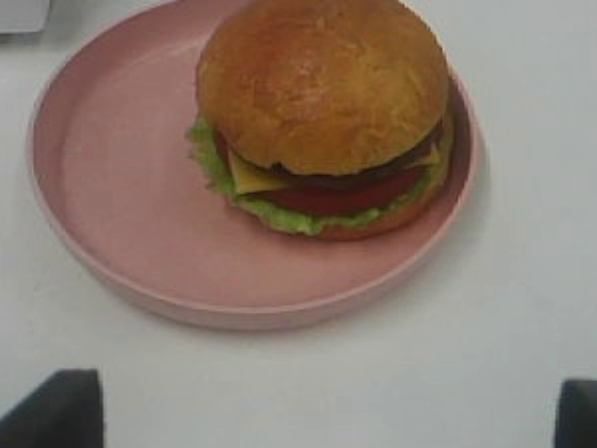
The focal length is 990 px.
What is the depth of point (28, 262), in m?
0.434
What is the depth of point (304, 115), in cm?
39.0
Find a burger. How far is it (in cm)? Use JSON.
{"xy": [324, 127], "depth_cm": 39.1}
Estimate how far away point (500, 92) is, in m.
0.509
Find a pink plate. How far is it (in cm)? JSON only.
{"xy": [125, 197], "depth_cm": 45.3}
